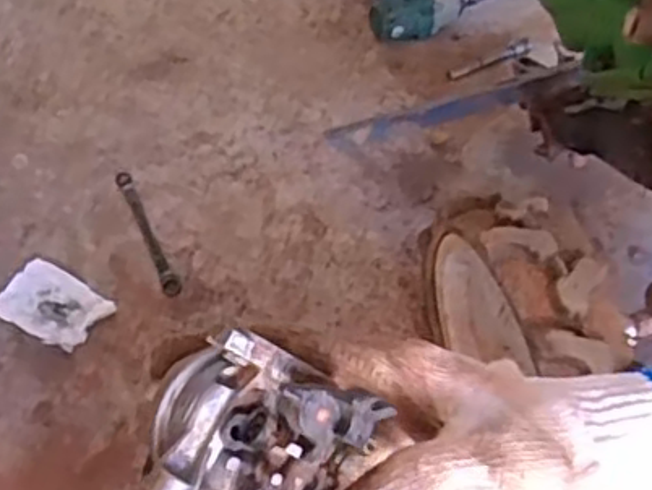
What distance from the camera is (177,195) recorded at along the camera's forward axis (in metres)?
1.17

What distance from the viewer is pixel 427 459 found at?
0.936 ft

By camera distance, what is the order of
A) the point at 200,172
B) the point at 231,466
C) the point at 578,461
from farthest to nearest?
the point at 200,172 > the point at 578,461 > the point at 231,466

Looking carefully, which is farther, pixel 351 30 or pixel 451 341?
pixel 351 30

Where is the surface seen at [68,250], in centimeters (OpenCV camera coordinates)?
(-32.0, 0.7, 112.5)

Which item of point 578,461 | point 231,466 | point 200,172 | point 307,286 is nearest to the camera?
point 231,466

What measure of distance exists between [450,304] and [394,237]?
0.728 ft

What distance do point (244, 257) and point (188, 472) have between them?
32.25 inches

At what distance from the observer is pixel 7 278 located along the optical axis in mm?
1103

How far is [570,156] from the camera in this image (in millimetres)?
1077

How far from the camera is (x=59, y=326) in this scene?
102.2 centimetres

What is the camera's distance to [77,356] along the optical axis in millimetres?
1019

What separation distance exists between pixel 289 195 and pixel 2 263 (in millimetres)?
366

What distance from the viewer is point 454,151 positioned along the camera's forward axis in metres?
1.20

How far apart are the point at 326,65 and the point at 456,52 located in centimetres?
19.3

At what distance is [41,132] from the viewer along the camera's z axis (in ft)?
4.12

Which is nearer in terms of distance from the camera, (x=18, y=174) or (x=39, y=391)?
(x=39, y=391)

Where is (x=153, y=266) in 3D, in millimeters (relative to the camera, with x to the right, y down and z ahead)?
(-209, 26, 1092)

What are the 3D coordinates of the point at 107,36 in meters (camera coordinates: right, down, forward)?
(-0.332, -0.317, 1.372)

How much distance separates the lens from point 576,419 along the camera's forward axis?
1.041ft

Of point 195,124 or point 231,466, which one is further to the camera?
point 195,124

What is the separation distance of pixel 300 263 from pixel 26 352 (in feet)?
1.08
